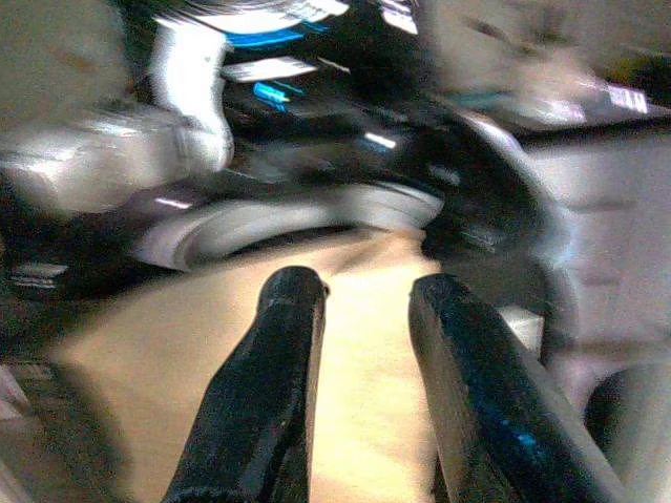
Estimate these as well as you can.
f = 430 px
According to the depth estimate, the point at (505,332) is 7.2 centimetres from the camera.
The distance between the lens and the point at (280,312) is 7.8 centimetres.
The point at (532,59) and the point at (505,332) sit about 94.9 centimetres from each other.
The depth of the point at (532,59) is 84.9 centimetres.
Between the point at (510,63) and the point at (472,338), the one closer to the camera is the point at (472,338).
